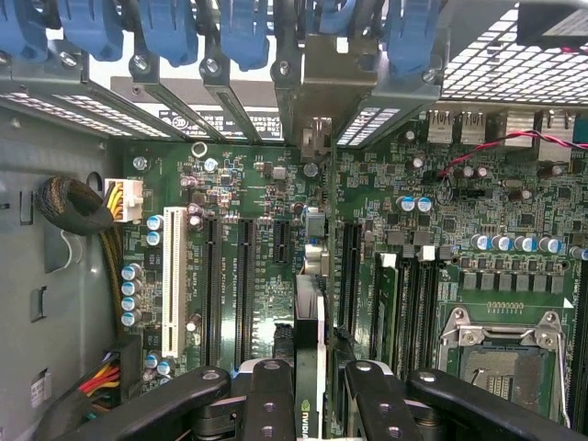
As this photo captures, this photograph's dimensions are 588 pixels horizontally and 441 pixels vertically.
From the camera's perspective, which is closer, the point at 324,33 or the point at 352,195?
the point at 324,33

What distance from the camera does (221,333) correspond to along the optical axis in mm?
217

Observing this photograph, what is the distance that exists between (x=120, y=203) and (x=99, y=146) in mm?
38

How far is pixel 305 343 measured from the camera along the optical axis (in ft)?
0.42

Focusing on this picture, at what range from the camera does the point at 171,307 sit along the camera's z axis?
20.6 cm

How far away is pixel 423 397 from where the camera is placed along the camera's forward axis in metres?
0.09

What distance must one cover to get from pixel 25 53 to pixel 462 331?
0.24m

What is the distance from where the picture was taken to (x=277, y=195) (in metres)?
0.21

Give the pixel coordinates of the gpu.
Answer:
(310, 322)

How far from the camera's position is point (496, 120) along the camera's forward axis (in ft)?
0.62

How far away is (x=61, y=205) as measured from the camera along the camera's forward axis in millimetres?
150

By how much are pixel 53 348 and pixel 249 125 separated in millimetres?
140

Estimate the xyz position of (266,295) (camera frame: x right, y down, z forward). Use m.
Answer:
(-0.016, 0.042, 0.217)

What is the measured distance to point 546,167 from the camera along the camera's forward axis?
20.7 centimetres

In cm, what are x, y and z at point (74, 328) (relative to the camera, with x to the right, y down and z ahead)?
(-11.2, 5.3, 18.4)

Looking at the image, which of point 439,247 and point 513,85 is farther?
point 439,247

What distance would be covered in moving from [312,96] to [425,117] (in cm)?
10.8
